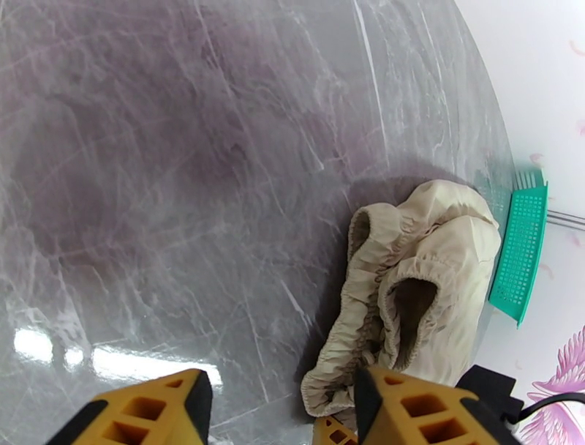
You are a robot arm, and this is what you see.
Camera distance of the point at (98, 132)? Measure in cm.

9.5 centimetres

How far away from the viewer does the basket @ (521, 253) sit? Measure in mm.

531 millimetres

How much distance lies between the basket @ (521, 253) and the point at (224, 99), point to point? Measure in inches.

27.7 inches

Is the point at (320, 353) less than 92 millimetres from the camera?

No

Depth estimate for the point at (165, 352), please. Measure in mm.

129 millimetres

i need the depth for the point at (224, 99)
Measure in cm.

12.5 centimetres

